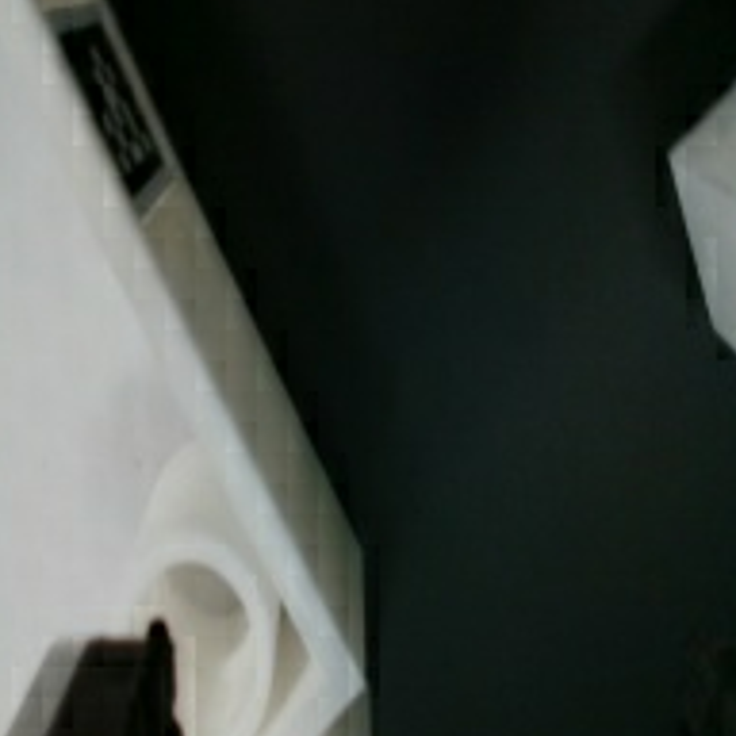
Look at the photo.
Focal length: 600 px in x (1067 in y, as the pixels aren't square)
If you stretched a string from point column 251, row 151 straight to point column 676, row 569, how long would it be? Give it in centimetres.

It comes to 12.6 cm.

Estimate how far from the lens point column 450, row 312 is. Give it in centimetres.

14.3 cm.

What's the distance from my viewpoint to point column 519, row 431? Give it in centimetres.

Point column 519, row 431 sits about 15.0 cm away.

